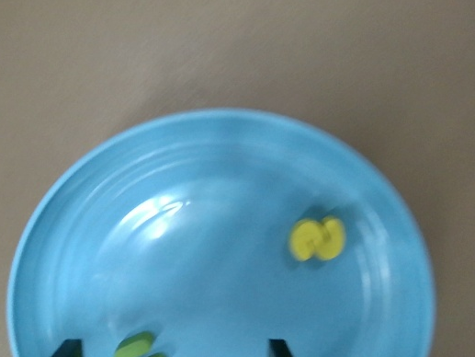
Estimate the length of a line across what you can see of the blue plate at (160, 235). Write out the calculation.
True size ≈ 18.9 cm
Edge pixels: (12, 270), (430, 270)
Size in pixels = 430 - 12 = 418 px
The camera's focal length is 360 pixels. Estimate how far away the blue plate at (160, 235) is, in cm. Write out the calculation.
Distance from the camera = focal length · true size / size in pixels = 360 · 18.9 / 418 = 16.3 cm
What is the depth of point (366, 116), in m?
0.171
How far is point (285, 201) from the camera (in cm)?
17.2
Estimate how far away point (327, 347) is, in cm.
18.5
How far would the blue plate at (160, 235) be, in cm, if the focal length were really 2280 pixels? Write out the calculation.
Distance from the camera = focal length · true size / size in pixels = 2280 · 18.9 / 418 = 103.1 cm
